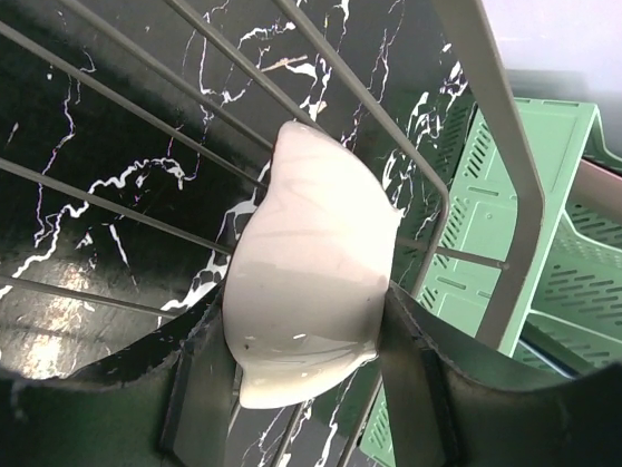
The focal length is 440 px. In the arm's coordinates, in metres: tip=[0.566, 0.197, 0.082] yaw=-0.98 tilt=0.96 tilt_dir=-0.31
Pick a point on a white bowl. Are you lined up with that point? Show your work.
White bowl: at (310, 268)
Spot straight below the gripper: (199, 243)
Offset right in the image: about -0.020 m (as if seen from straight overhead; perspective puts the point's pixel right of the landing spot)
Offset up in the image: about 0.019 m (as if seen from straight overhead; perspective puts the point's pixel below the landing spot)
Image right, in the arm's axes = (cos(yaw), sin(yaw)) = (cos(-0.98), sin(-0.98)) = (0.557, -0.830)
Image up, in the arm's axes = (-sin(yaw), cos(yaw)) = (0.830, 0.557)
Move = offset right * image right + offset up * image up = -0.020 * (0.557, -0.830) + 0.019 * (0.830, 0.557) = (0.005, 0.027) m
New position = tip + move = (0.566, 0.197) + (0.005, 0.027) = (0.571, 0.224) m
Distance to move = sqrt(0.005^2 + 0.027^2) = 0.027 m
Lined up (within 0.02 m)? 0.027 >= 0.02, so no
